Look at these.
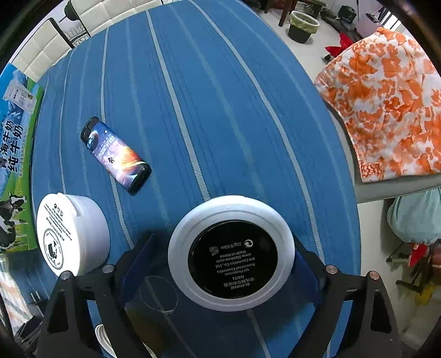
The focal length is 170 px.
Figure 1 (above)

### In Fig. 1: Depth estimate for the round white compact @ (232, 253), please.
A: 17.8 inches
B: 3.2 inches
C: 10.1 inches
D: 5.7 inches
B

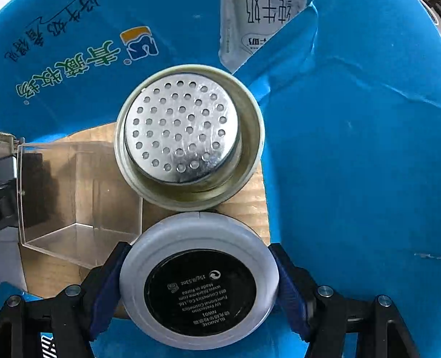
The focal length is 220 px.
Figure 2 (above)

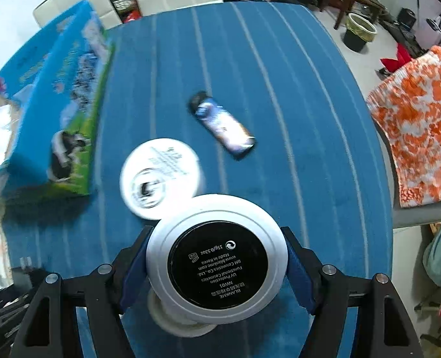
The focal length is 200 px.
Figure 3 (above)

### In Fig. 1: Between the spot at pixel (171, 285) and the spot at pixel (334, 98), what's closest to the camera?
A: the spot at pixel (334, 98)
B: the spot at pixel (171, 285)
B

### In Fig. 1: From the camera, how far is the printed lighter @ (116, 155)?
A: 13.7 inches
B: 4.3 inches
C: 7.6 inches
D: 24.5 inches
B

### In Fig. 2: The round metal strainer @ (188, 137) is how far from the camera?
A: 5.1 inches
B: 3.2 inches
B

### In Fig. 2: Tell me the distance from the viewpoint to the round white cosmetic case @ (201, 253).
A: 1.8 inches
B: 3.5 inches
B

